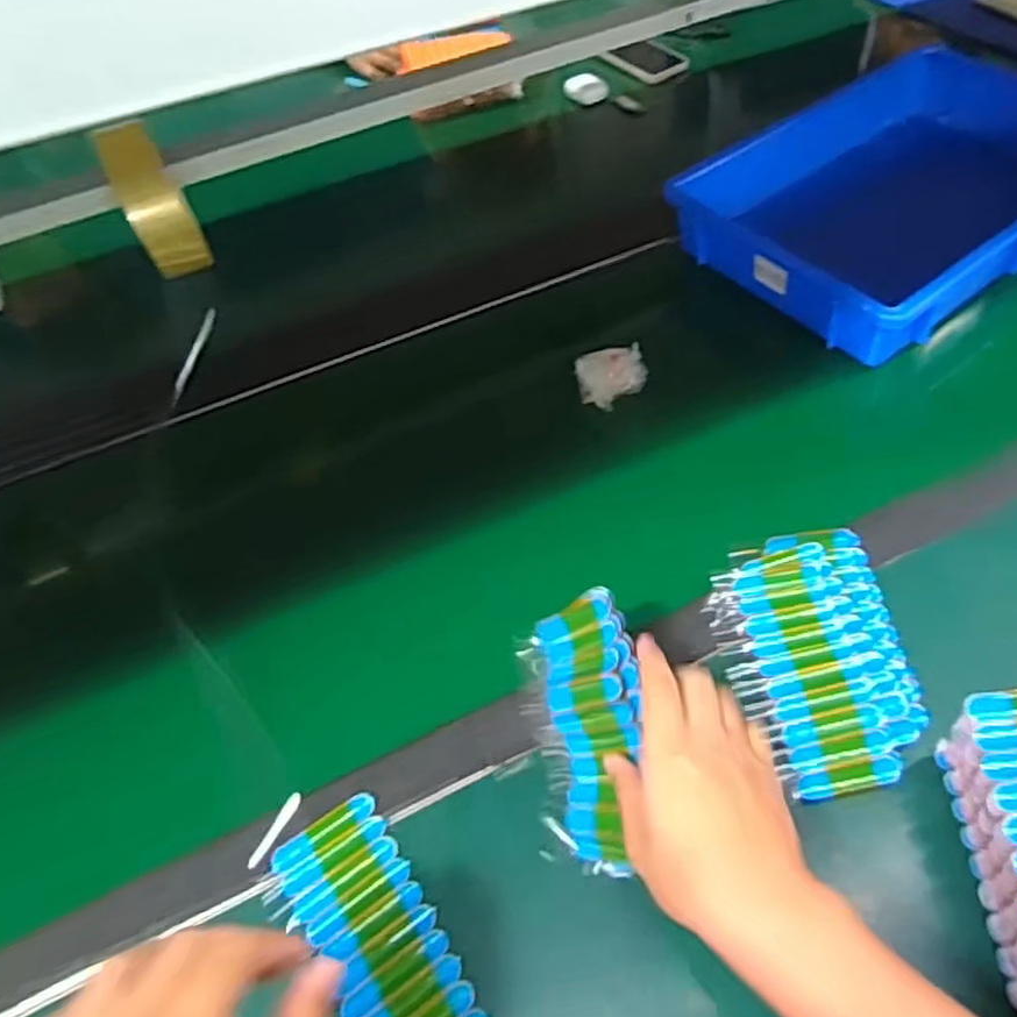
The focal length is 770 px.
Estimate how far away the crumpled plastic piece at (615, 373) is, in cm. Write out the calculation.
Opposite edges: (578, 388), (647, 369)
Physical size: about 6.5 cm
Size in the image = sqrt((647 - 578)^2 + (388 - 369)^2) = 72 px
Distance from the camera = focal length * physical size / size in the image = 770 * 6.5 / 72 = 69.5 cm
